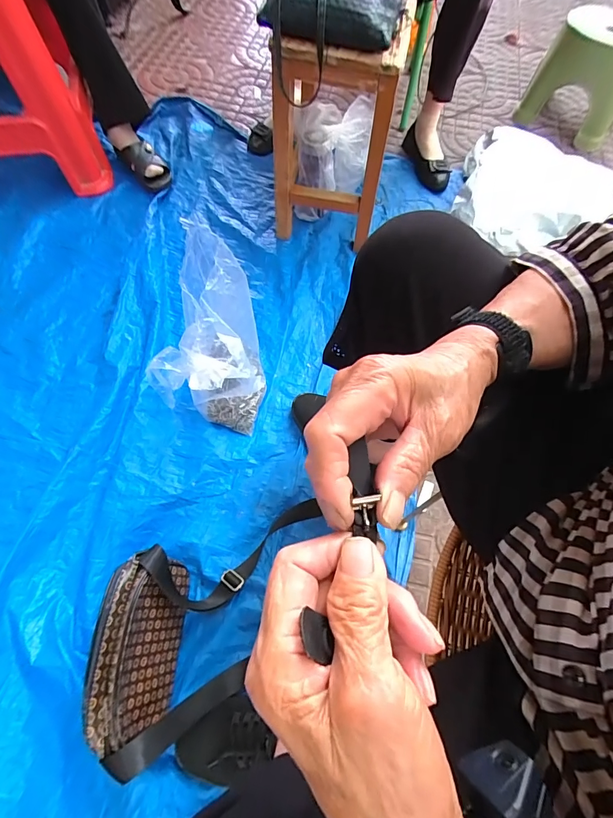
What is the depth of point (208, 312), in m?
0.58
